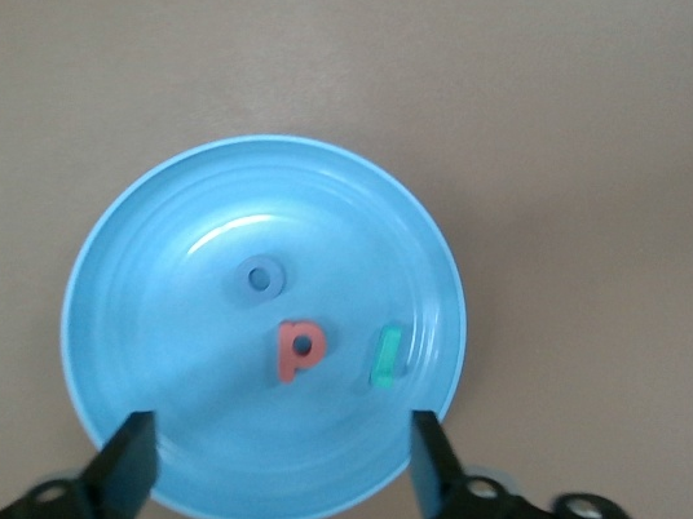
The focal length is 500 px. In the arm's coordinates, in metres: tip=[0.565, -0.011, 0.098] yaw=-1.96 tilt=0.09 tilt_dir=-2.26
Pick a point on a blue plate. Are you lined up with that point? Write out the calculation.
Blue plate: at (264, 296)
Where the gripper would land: (279, 335)
Gap right in the image ≈ -0.007 m
Gap up in the image ≈ 0.021 m
Image right, in the arm's axes = (cos(yaw), sin(yaw)) = (cos(-1.96), sin(-1.96)) = (-0.379, -0.925)
Image up, in the arm's axes = (-sin(yaw), cos(yaw)) = (0.925, -0.379)
Move = gap right * image right + gap up * image up = -0.007 * (-0.379, -0.925) + 0.021 * (0.925, -0.379) = (0.022, -0.001) m
New position = tip + move = (0.565, -0.011) + (0.022, -0.001) = (0.587, -0.012) m
Length of the move = sqrt(0.022^2 + (-0.001)^2) = 0.022 m
Lined up (within 0.02 m)? 0.022 >= 0.02, so no
